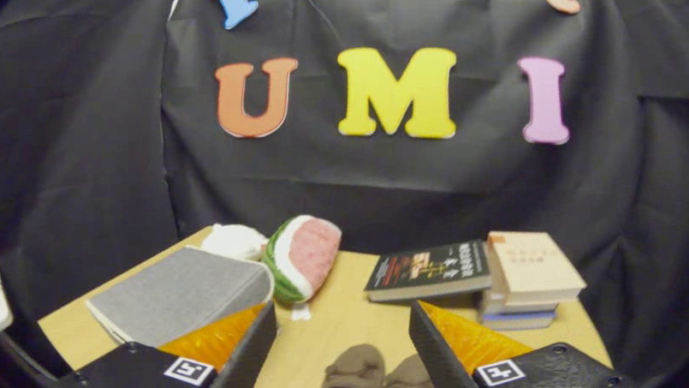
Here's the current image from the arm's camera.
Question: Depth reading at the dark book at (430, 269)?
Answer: Approximately 53.2 centimeters

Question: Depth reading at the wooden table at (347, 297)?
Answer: Approximately 57.3 centimeters

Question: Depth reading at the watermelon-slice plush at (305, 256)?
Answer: Approximately 55.7 centimeters

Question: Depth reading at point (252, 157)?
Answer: Approximately 93.1 centimeters

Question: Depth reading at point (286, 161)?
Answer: Approximately 90.1 centimeters

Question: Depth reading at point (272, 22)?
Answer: Approximately 78.5 centimeters

